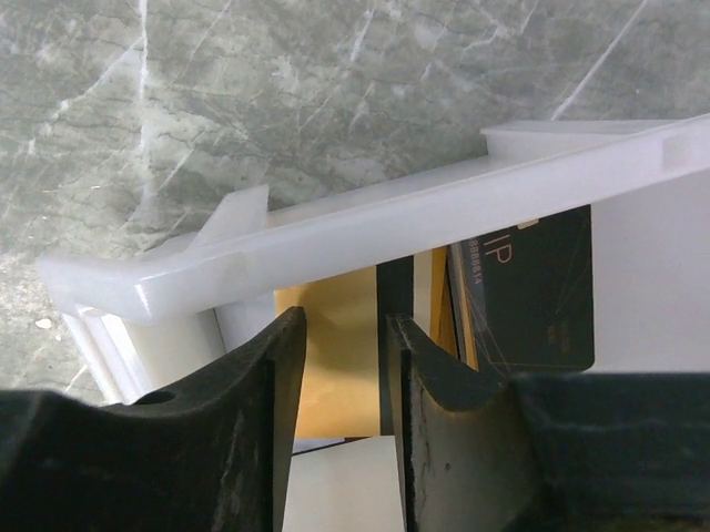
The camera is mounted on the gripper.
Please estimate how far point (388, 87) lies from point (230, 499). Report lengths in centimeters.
12.7
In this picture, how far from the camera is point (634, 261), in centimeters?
18.7
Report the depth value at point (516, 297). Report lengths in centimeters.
15.6
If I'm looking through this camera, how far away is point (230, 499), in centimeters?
7.2
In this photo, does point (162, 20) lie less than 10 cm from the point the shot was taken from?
no
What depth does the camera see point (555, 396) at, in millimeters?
33
